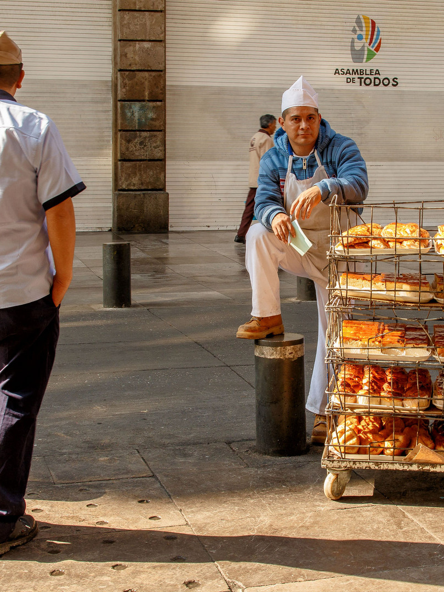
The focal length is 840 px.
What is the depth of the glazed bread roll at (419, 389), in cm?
399.2
